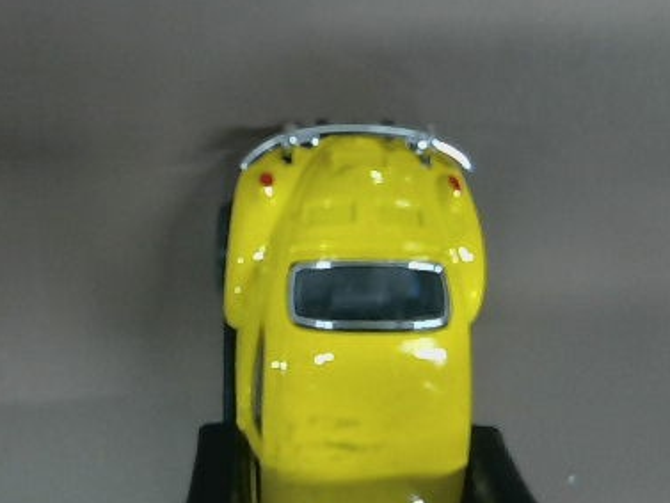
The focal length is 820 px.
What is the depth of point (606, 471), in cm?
18.4
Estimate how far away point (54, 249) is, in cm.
16.4
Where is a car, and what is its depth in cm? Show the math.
Pixel: (354, 279)
Endpoints: (233, 364), (470, 364)
Apparent size = 470 - 233 = 237 px
Physical size ~ 4.0 cm
Depth = focal length * physical size / apparent size = 820 * 4.0 / 237 = 13.8 cm
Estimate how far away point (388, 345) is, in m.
0.13
